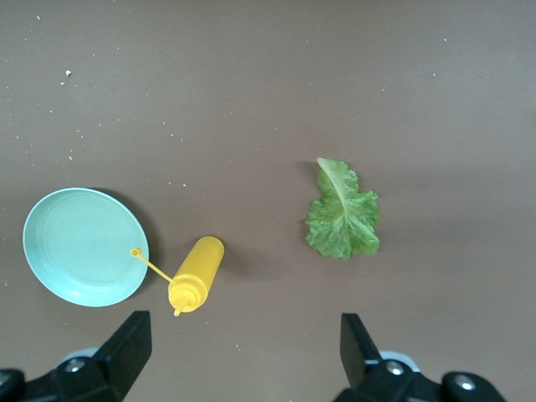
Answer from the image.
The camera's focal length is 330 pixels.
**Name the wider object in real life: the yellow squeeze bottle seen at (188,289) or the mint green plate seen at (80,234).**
the mint green plate

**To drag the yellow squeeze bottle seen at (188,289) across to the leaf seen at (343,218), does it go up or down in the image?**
up

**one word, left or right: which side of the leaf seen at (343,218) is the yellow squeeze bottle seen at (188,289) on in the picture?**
left

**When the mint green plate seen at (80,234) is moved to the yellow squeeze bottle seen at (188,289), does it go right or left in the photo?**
right

